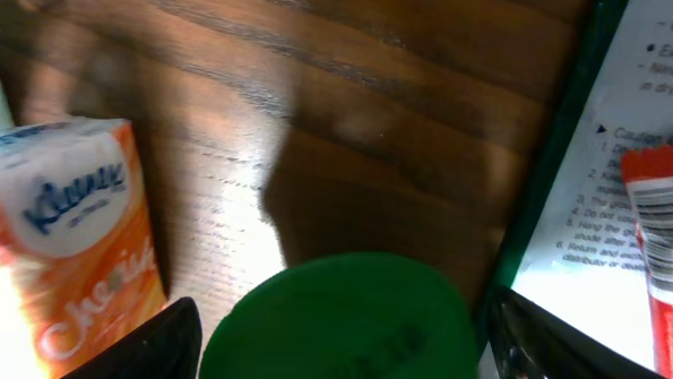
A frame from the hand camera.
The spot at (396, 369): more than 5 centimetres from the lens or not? yes
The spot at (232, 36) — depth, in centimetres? 9.6 centimetres
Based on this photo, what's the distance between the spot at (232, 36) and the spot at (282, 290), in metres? 0.067 metres
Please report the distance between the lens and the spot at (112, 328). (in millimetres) 103 millimetres
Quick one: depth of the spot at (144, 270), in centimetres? 11.7 centimetres
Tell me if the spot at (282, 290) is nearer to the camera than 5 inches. yes
